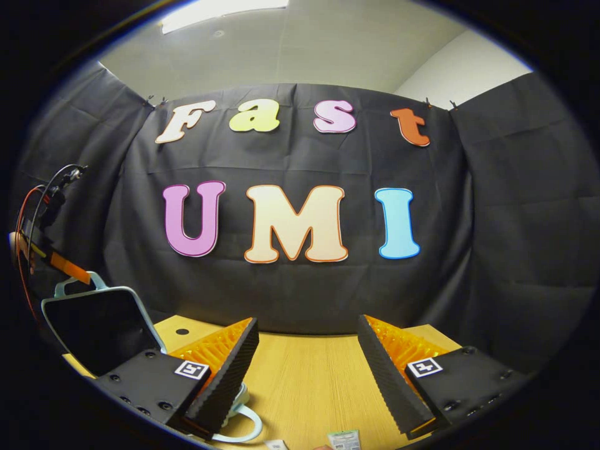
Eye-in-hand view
Please tell me the depth of the surface at (347, 82) as seen from the camera. I need it in centimeters. Digits only.
175.5
camera to the surface at (329, 157) distance pls
I need it in centimeters. Digits only.
75.7
Could you tell me how far apart the surface at (431, 111) and the surface at (302, 114) really are in centimeters? Digits only.
78.1
hey which is further back, the surface at (254, 239) or the surface at (431, 111)
surface at (431, 111)
Camera-to-surface at (453, 183) range in centimeters? Digits only.
72.9
Looking at this photo, what's the depth of the surface at (464, 258) in centimeters? Digits only.
71.5
